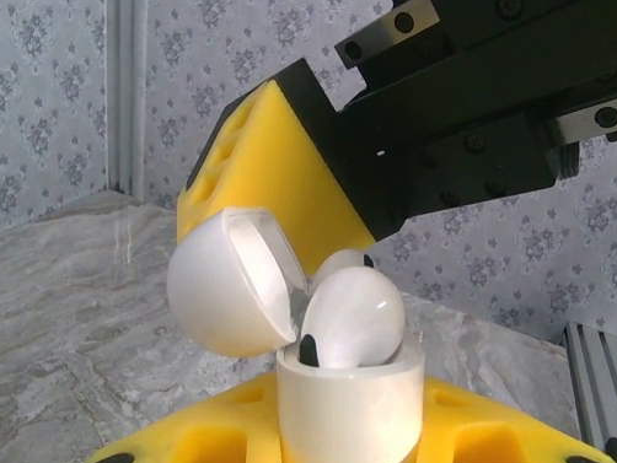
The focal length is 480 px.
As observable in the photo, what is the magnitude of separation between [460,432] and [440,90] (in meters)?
0.094

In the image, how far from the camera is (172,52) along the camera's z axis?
0.714 metres

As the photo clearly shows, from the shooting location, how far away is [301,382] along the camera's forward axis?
0.061 m

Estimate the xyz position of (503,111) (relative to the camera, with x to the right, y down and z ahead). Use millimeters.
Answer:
(52, -32, 126)

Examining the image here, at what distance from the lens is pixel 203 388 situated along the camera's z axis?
44.7 cm

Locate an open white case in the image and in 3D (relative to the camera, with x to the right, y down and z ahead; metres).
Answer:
(347,434), at (0.005, 0.025, 0.060)

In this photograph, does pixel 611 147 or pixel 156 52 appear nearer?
pixel 611 147

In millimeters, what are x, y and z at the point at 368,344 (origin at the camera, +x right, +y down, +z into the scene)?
(8, 15, 65)

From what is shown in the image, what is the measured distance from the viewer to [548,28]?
0.105 metres

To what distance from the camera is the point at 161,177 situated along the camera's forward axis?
80.8 centimetres

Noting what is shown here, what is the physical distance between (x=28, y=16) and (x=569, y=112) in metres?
0.649

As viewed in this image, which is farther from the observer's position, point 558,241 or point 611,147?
point 558,241

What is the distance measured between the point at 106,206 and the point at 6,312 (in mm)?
251

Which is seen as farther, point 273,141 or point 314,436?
point 273,141

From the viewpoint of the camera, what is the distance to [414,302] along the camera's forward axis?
0.629 metres

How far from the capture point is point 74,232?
64.0 centimetres

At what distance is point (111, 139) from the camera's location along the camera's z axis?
77.2cm

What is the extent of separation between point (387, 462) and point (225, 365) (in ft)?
1.431
